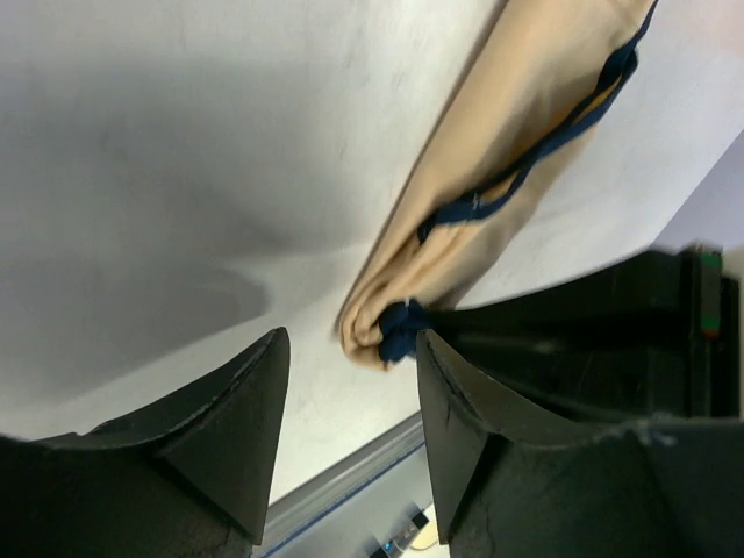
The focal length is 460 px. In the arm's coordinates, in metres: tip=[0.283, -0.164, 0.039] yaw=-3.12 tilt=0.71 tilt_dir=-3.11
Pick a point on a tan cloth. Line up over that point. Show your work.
Tan cloth: pixel (546, 51)
Spot straight below the gripper: (304, 285)
Gap right in the picture ≈ 0.106 m
Gap up in the picture ≈ 0.055 m
Picture right, in the arm's axes = (cos(yaw), sin(yaw)) = (cos(-3.12), sin(-3.12)) = (-1.000, -0.022)
Picture up, in the arm's axes = (-sin(yaw), cos(yaw)) = (0.022, -1.000)
Move = gap right * picture right + gap up * picture up = 0.106 * (-1.000, -0.022) + 0.055 * (0.022, -1.000) = (-0.105, -0.057) m
Target = tip + move = (0.283, -0.164) + (-0.105, -0.057) = (0.178, -0.221) m
Distance to move = sqrt((-0.105)^2 + (-0.057)^2) = 0.119 m
Lined up before the move (within 0.02 m)? 0.119 >= 0.02, so no
